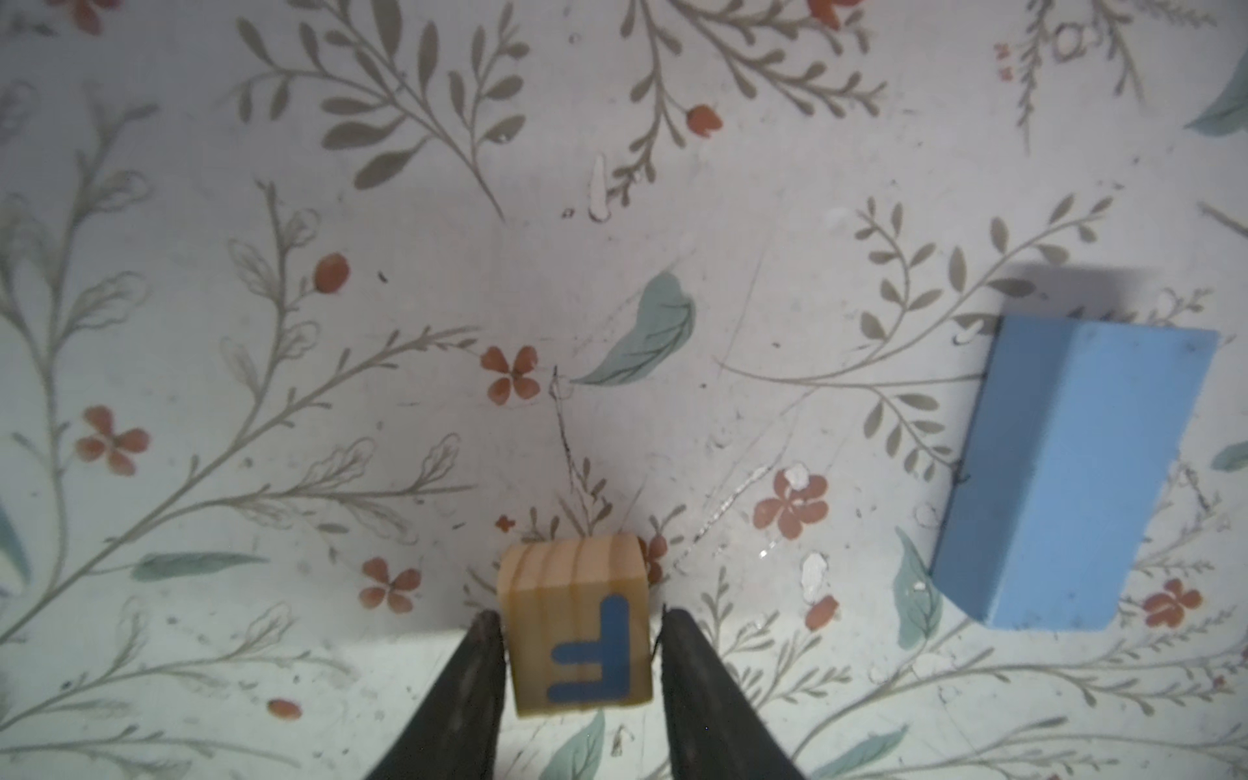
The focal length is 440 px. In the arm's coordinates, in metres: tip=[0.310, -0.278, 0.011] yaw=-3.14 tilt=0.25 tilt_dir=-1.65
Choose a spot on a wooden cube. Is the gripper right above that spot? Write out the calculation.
Wooden cube: pixel (574, 589)
Spot straight below the gripper: (585, 639)
Gap right in the picture ~ -0.002 m
Gap up in the picture ~ 0.014 m
Picture right, in the arm's axes = (cos(yaw), sin(yaw)) = (cos(-3.14), sin(-3.14)) = (-1.000, -0.002)
Picture up, in the arm's axes = (-sin(yaw), cos(yaw)) = (0.002, -1.000)
Move = gap right * picture right + gap up * picture up = -0.002 * (-1.000, -0.002) + 0.014 * (0.002, -1.000) = (0.002, -0.014) m
Goal = tip + move = (0.310, -0.278) + (0.002, -0.014) = (0.312, -0.292) m
Distance to move = sqrt(0.002**2 + (-0.014)**2) = 0.014 m
Lined up (within 0.02 m)? 0.014 < 0.02, so yes
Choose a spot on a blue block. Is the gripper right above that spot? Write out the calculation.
Blue block: pixel (1089, 391)
Spot straight below the gripper: (585, 639)
Gap right in the picture ~ 0.092 m
Gap up in the picture ~ 0.052 m
Picture right, in the arm's axes = (cos(yaw), sin(yaw)) = (cos(-3.14), sin(-3.14)) = (-1.000, -0.002)
Picture up, in the arm's axes = (-sin(yaw), cos(yaw)) = (0.002, -1.000)
Move = gap right * picture right + gap up * picture up = 0.092 * (-1.000, -0.002) + 0.052 * (0.002, -1.000) = (-0.092, -0.052) m
Goal = tip + move = (0.310, -0.278) + (-0.092, -0.052) = (0.218, -0.330) m
Distance to move = sqrt((-0.092)**2 + (-0.052)**2) = 0.106 m
Lined up (within 0.02 m)? 0.106 >= 0.02, so no
